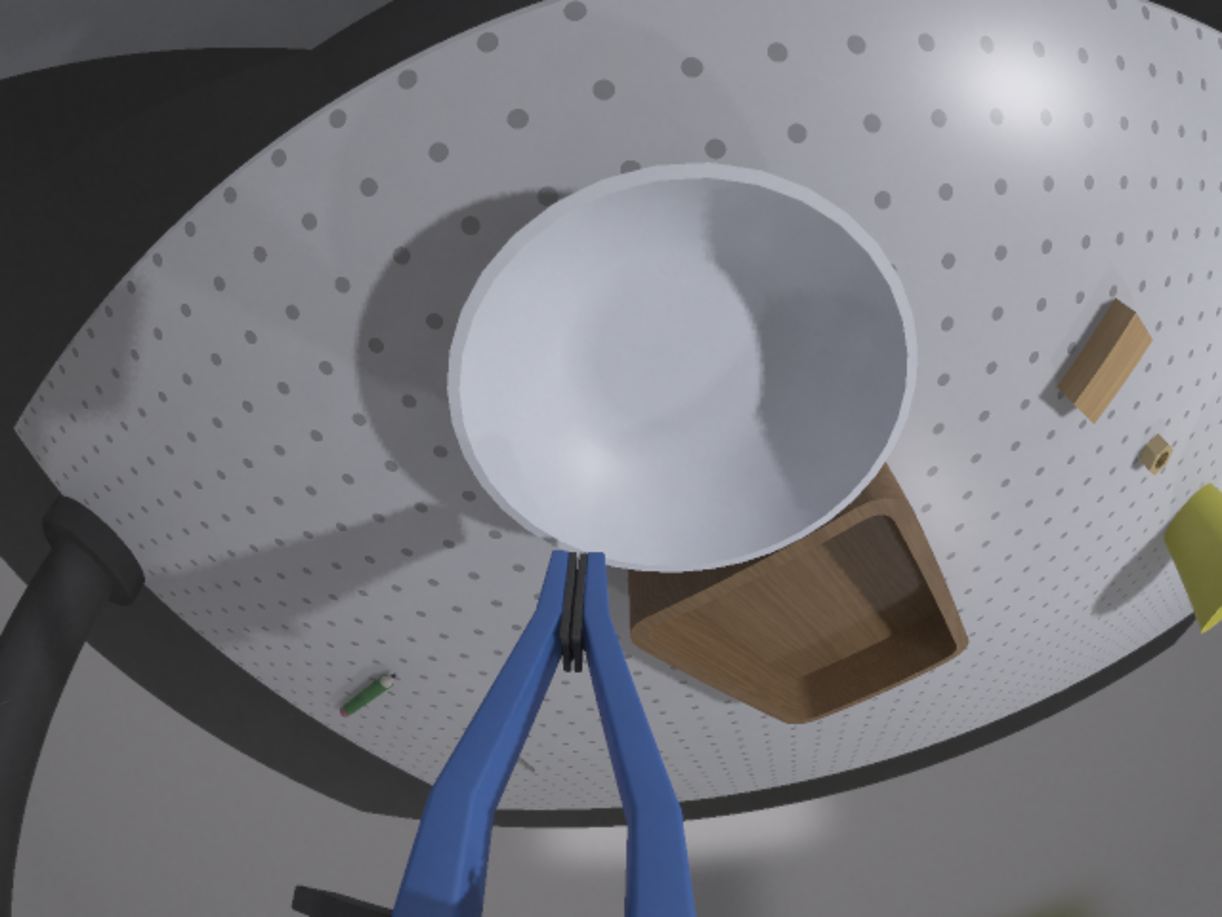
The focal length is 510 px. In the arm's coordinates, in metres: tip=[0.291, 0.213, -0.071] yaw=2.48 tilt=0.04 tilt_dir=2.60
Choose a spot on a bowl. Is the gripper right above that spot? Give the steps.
Bowl: at (682, 367)
Spot straight below the gripper: (581, 532)
Offset right in the picture ≈ 0.029 m
Offset up in the picture ≈ 0.043 m
Picture right, in the arm's axes = (cos(yaw), sin(yaw)) = (cos(2.48), sin(2.48)) = (-0.789, 0.614)
Picture up, in the arm's axes = (-sin(yaw), cos(yaw)) = (-0.614, -0.789)
Move = offset right * picture right + offset up * picture up = 0.029 * (-0.789, 0.614) + 0.043 * (-0.614, -0.789) = (-0.049, -0.016) m
Goal = tip + move = (0.291, 0.213) + (-0.049, -0.016) = (0.242, 0.197) m
Length of the move = sqrt((-0.049)^2 + (-0.016)^2) = 0.052 m
Lined up (within 0.02 m)? 0.052 >= 0.02, so no
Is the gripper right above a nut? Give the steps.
Nut: at (1156, 449)
Spot straight below the gripper: (581, 532)
Offset right in the picture ≈ 0.297 m
Offset up in the picture ≈ 0.024 m
Picture right, in the arm's axes = (cos(yaw), sin(yaw)) = (cos(2.48), sin(2.48)) = (-0.789, 0.614)
Picture up, in the arm's axes = (-sin(yaw), cos(yaw)) = (-0.614, -0.789)
Move = offset right * picture right + offset up * picture up = 0.297 * (-0.789, 0.614) + 0.024 * (-0.614, -0.789) = (-0.249, 0.163) m
Goal = tip + move = (0.291, 0.213) + (-0.249, 0.163) = (0.042, 0.376) m
Length of the move = sqrt((-0.249)^2 + 0.163^2) = 0.298 m
Lined up (within 0.02 m)? 0.298 >= 0.02, so no
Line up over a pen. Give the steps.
Pen: at (367, 694)
Spot straight below the gripper: (581, 532)
Offset right in the picture ≈ -0.150 m
Offset up in the picture ≈ -0.194 m
Picture right, in the arm's axes = (cos(yaw), sin(yaw)) = (cos(2.48), sin(2.48)) = (-0.789, 0.614)
Picture up, in the arm's axes = (-sin(yaw), cos(yaw)) = (-0.614, -0.789)
Move = offset right * picture right + offset up * picture up = -0.150 * (-0.789, 0.614) + (-0.194) * (-0.614, -0.789) = (0.237, 0.061) m
Goal = tip + move = (0.291, 0.213) + (0.237, 0.061) = (0.528, 0.274) m
Length of the move = sqrt(0.237^2 + 0.061^2) = 0.245 m
Lined up already (within 0.02 m)? 0.245 >= 0.02, so no
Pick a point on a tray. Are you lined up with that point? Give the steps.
Tray: at (810, 614)
Spot straight below the gripper: (581, 532)
Offset right in the picture ≈ 0.109 m
Offset up in the picture ≈ -0.089 m
Picture right, in the arm's axes = (cos(yaw), sin(yaw)) = (cos(2.48), sin(2.48)) = (-0.789, 0.614)
Picture up, in the arm's axes = (-sin(yaw), cos(yaw)) = (-0.614, -0.789)
Move = offset right * picture right + offset up * picture up = 0.109 * (-0.789, 0.614) + (-0.089) * (-0.614, -0.789) = (-0.031, 0.137) m
Goal = tip + move = (0.291, 0.213) + (-0.031, 0.137) = (0.260, 0.350) m
Length of the move = sqrt((-0.031)^2 + 0.137^2) = 0.140 m
Lined up (within 0.02 m)? 0.140 >= 0.02, so no
